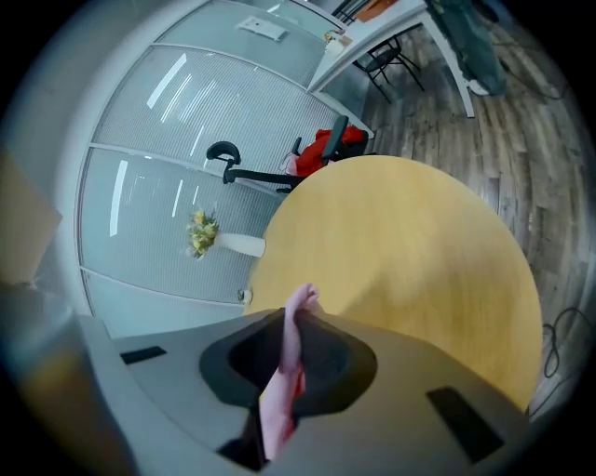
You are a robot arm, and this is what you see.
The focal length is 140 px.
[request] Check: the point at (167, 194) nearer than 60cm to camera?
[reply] No
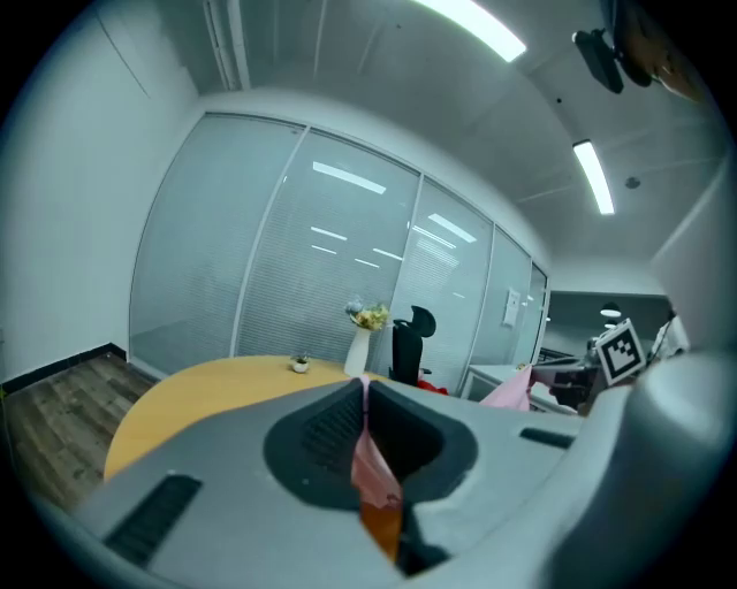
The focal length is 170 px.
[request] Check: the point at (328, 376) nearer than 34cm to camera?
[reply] No
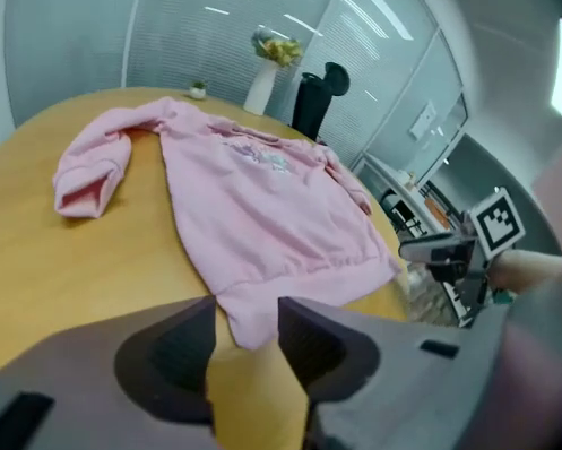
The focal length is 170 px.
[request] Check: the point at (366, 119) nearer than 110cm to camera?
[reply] No
